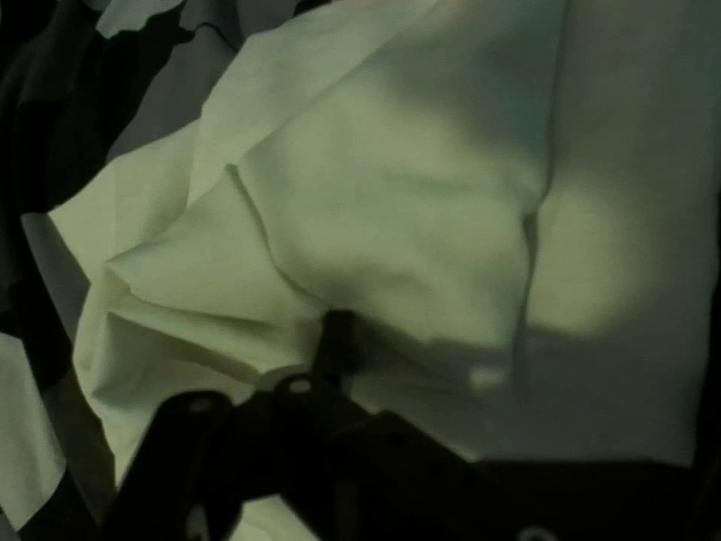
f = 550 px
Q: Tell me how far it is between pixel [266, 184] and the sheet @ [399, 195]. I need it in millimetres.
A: 37 millimetres
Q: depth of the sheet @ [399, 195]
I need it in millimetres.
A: 141 millimetres
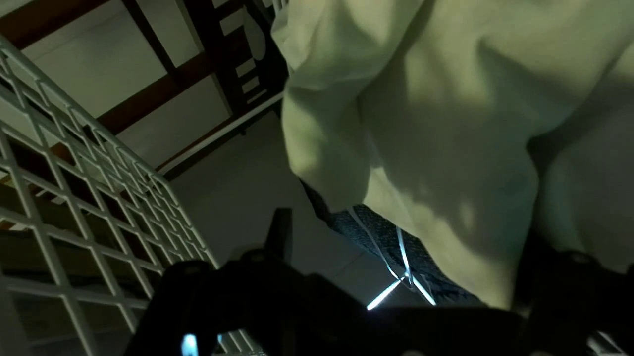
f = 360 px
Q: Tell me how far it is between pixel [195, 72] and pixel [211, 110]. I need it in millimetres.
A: 268 millimetres
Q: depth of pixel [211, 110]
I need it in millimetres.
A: 1435 millimetres
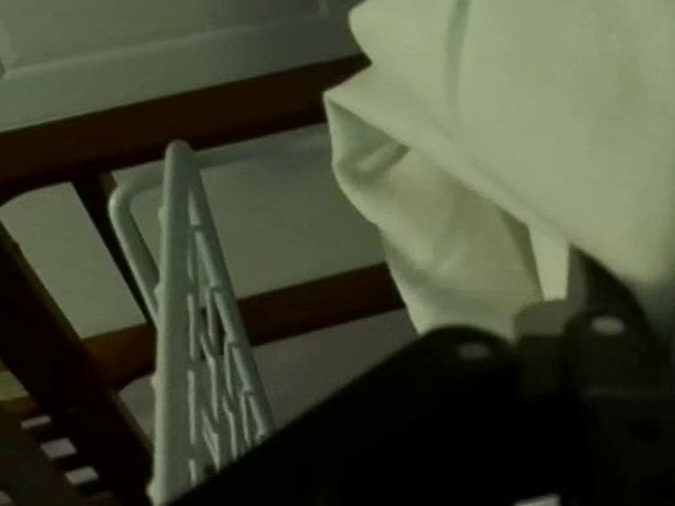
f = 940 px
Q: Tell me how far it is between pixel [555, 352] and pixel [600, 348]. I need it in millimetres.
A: 9 millimetres
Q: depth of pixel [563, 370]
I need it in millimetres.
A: 121 millimetres
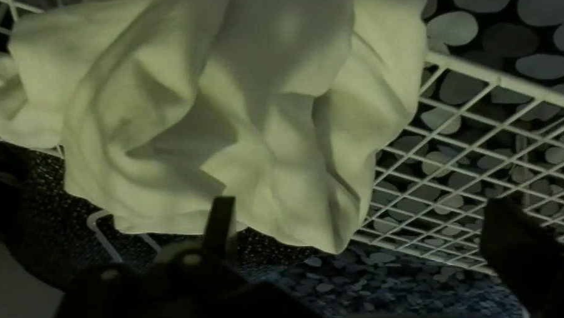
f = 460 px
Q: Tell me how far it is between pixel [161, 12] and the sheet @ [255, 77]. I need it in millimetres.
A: 49 millimetres
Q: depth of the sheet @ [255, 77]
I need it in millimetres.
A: 207 millimetres
